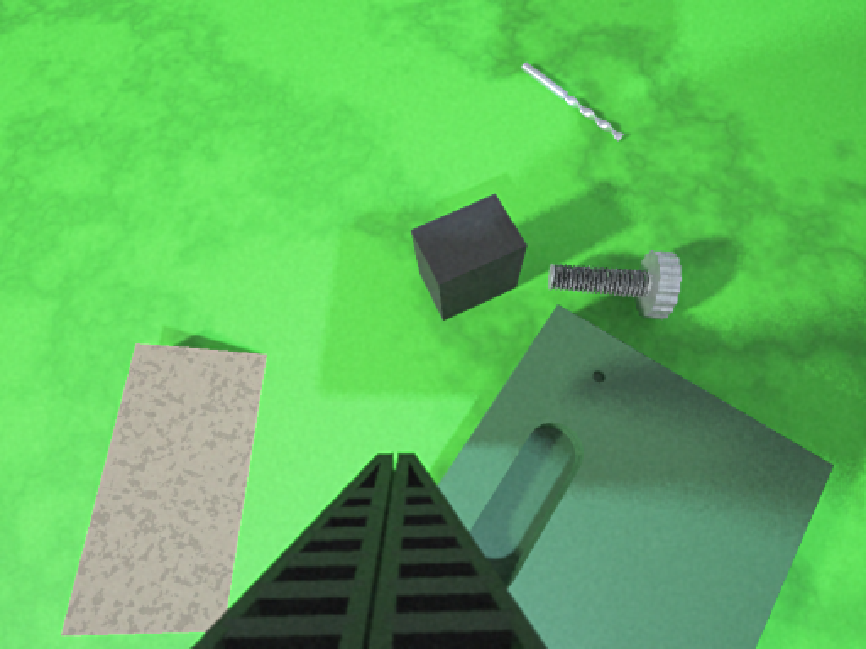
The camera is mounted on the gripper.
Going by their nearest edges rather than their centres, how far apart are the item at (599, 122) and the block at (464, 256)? 88 mm
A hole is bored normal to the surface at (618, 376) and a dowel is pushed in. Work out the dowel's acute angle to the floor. 90°
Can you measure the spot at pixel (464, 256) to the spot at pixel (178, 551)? 160 mm
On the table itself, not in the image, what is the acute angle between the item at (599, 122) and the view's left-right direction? 49°
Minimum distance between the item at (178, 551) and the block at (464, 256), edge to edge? 80 mm
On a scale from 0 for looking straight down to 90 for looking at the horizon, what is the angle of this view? 20°
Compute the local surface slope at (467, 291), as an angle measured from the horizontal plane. 90°
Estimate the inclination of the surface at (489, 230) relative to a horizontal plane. 0°
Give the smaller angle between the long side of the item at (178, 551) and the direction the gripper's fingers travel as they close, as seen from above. 87°
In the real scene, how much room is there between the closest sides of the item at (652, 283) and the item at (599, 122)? 74 mm
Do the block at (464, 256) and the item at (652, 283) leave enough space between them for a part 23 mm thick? no
